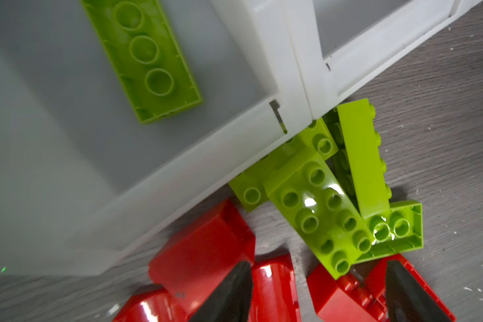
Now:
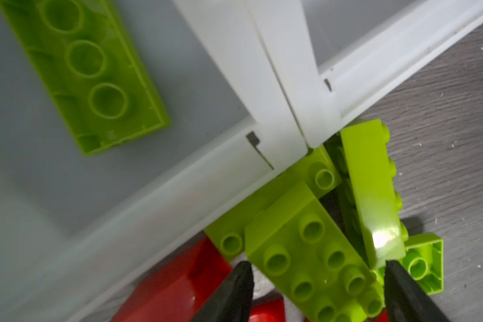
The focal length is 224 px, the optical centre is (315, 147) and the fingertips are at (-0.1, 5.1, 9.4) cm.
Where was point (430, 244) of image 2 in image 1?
[412, 207]
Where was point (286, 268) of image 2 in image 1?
[297, 204]
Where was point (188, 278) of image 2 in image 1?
[222, 217]
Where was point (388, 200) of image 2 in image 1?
[375, 163]
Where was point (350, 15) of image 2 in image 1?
[345, 20]
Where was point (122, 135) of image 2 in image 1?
[169, 108]
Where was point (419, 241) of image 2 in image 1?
[402, 204]
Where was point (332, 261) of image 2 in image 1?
[332, 203]
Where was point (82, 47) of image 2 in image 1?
[141, 40]
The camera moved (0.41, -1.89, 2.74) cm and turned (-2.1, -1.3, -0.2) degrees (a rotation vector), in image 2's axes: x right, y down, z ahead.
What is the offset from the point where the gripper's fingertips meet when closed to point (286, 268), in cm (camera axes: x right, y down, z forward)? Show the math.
Match in image 1: (297, 204)
Lens distortion: small
Without the rotation = (297, 204) rotated by (2.1, 1.3, 0.2) degrees = (302, 195)
Parallax in y = 195 - 268 = -73 px
Pixels from centre = 195 - 147 = 48 px
Depth = (focal length × move down - pixels from centre × move ahead) / parallax = (224 × (-1.89) - 48 × 2.74) / (-73) = (-423.36 - 131.52) / (-73) = -554.88 / (-73) = 7.6 cm
Right of the camera ≈ -1.0 cm
Down from the camera ≈ 3.8 cm
From the fingertips = (right, down, depth) - fingertips = (-1.0, 3.8, 7.6) - (-0.1, 5.1, 9.4) = (-0.9, -1.3, -1.8) cm
If I closed now, would that point be between the fingertips? no
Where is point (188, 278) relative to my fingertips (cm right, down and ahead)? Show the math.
Match in image 1: (222, 217)
Lens distortion: small
Without the rotation = (222, 217) rotated by (2.1, 1.3, 0.2) degrees = (229, 207)
Parallax in y = 207 - 278 = -71 px
Pixels from centre = 207 - 147 = 60 px
Depth = (focal length × move down - pixels from centre × move ahead) / parallax = (224 × (-1.89) - 60 × 2.74) / (-71) = (-423.36 - 164.4) / (-71) = -587.76 / (-71) = 8.3 cm
Right of the camera ≈ -4.7 cm
Down from the camera ≈ 4.5 cm
From the fingertips = (right, down, depth) - fingertips = (-4.7, 4.5, 8.3) - (-0.1, 5.1, 9.4) = (-4.6, -0.6, -1.1) cm
If I closed now, would that point be between the fingertips? maybe
